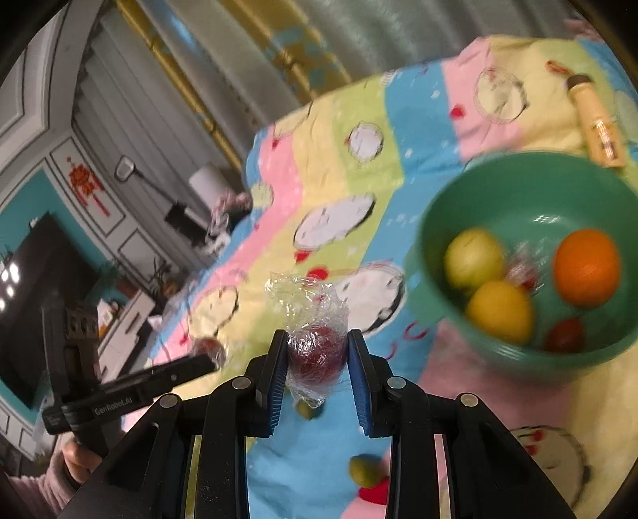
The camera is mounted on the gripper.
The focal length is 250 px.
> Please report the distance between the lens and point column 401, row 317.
That's 0.218m.
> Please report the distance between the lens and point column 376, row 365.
That's 0.089m.
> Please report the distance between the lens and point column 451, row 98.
That's 0.282m.
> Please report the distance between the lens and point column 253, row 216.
That's 0.640m.
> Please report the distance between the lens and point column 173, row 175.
That's 1.362m.
